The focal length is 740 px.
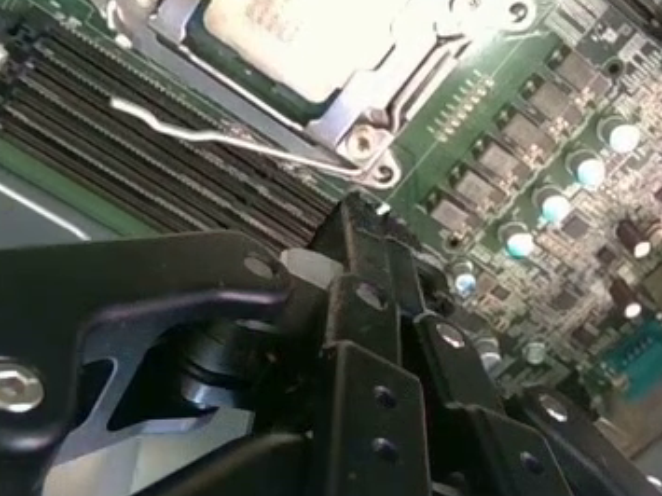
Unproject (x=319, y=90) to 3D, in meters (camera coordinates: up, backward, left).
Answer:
(0.041, -0.197, 0.003)

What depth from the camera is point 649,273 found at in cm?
23.6

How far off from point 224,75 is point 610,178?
0.115 m

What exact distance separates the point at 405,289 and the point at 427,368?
2.6 centimetres

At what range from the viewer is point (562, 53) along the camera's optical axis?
0.199m

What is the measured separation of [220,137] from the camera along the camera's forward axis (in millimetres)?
209

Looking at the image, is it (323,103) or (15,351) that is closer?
(15,351)

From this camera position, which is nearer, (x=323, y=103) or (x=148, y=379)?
(x=148, y=379)

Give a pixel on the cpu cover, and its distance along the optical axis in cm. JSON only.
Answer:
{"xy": [151, 0], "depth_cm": 18.7}

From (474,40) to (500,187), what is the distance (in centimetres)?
4.4

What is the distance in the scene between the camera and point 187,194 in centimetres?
21.6

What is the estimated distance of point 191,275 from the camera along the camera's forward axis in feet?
0.330

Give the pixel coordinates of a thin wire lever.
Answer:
(166, 127)

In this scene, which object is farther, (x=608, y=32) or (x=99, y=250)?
(x=608, y=32)

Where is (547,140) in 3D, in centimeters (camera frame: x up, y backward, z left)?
(3.0, -21.1, -6.1)

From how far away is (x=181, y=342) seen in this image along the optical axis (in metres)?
0.106

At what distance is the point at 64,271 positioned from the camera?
0.088 m

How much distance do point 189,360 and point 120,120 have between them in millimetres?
117

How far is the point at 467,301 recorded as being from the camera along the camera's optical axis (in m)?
0.239
